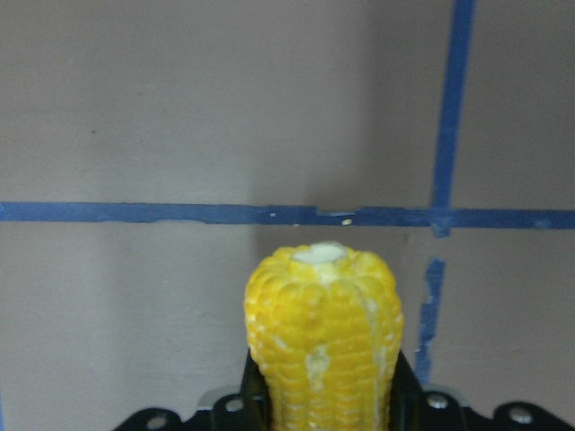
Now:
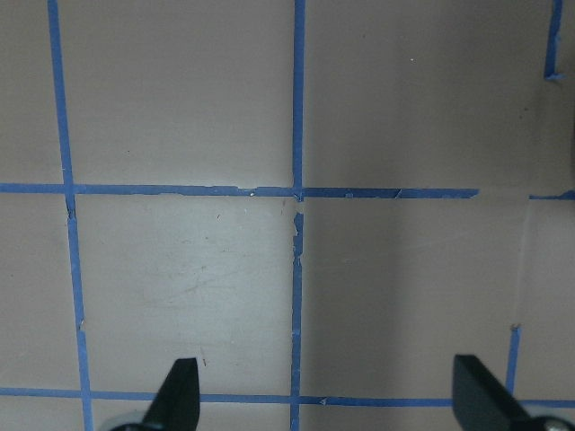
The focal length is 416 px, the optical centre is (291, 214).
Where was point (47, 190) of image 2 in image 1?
out of view
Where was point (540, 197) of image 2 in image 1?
out of view
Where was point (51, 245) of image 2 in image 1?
out of view
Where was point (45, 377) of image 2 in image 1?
out of view
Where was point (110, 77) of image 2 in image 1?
out of view
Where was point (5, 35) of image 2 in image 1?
out of view
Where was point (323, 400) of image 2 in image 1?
out of view
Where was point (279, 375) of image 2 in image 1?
out of view
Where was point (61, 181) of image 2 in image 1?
out of view
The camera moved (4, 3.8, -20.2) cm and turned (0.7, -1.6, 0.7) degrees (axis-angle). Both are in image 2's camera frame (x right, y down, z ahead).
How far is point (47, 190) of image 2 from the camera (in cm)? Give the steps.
Same point in image 1: out of view, so can't triangulate
Depth by eye ≈ 43.2 cm
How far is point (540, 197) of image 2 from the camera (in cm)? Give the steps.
Same point in image 1: out of view, so can't triangulate
Depth by eye ≈ 42.5 cm
